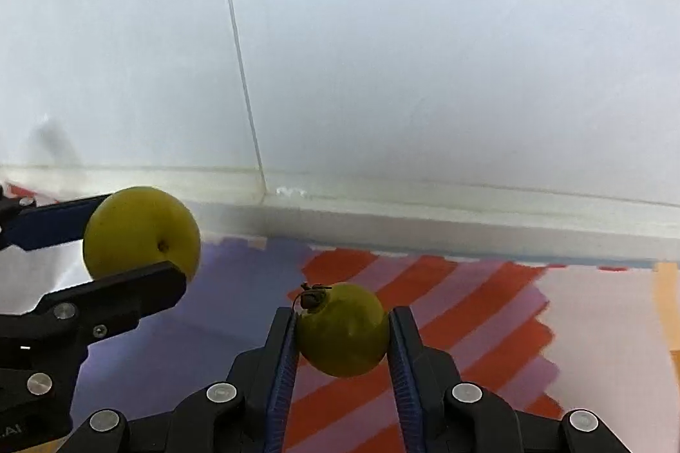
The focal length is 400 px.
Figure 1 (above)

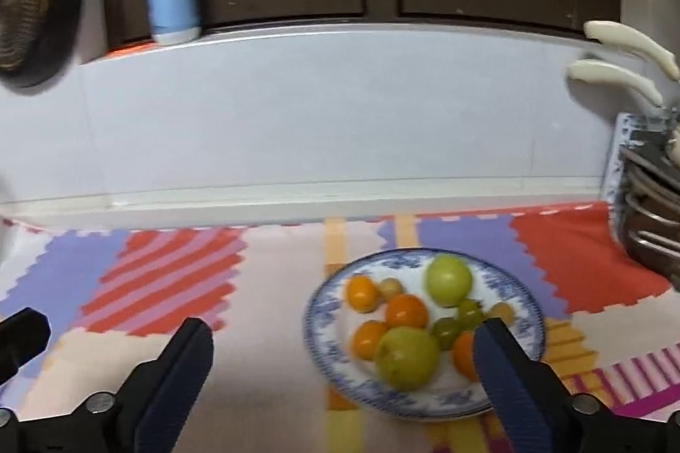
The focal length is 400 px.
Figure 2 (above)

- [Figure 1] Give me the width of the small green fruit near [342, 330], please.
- 2.6 centimeters
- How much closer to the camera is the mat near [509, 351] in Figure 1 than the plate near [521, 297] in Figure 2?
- 13.5 centimeters
